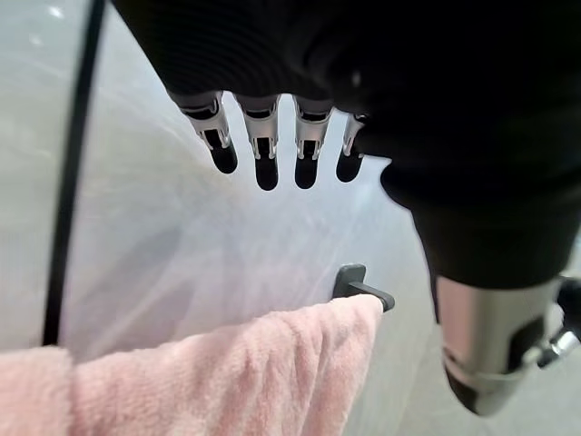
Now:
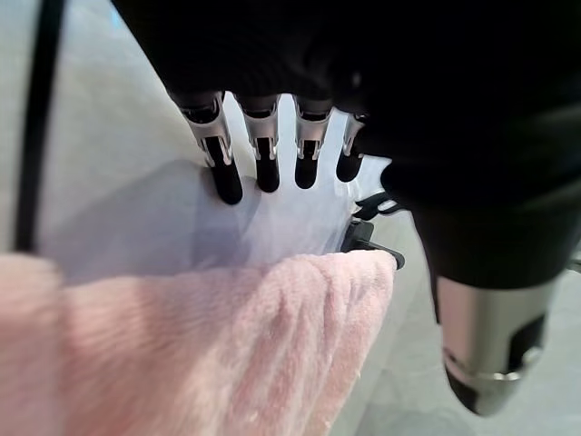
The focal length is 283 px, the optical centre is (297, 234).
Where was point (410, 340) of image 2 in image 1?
[434, 374]
